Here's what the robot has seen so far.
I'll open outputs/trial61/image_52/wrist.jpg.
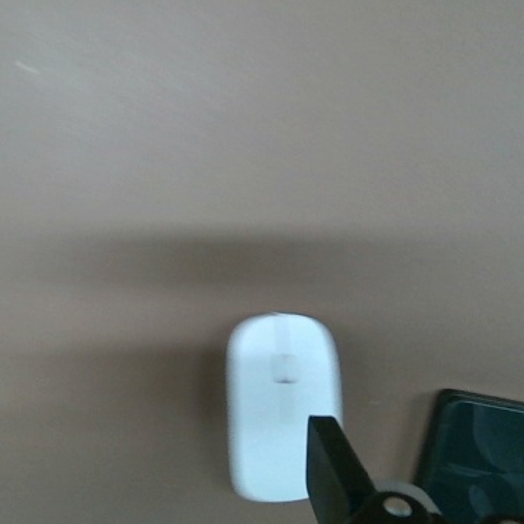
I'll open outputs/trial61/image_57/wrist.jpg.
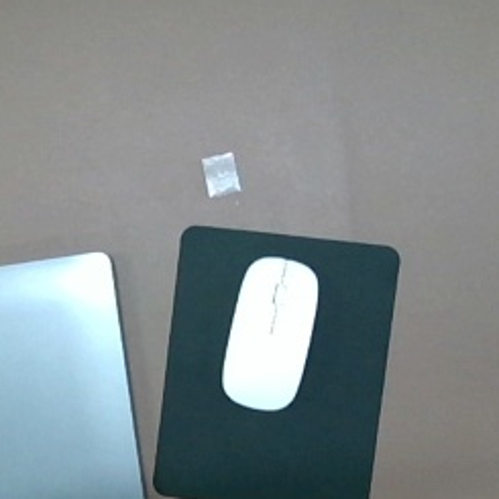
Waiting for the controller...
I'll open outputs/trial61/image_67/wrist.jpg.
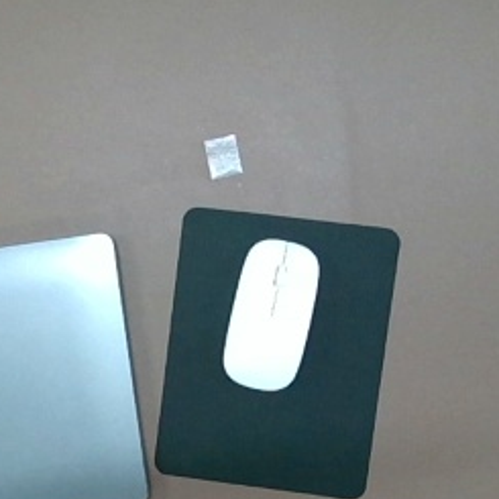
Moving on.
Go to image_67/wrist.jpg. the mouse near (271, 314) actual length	4.4 in
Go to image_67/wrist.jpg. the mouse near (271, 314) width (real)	2.3 in
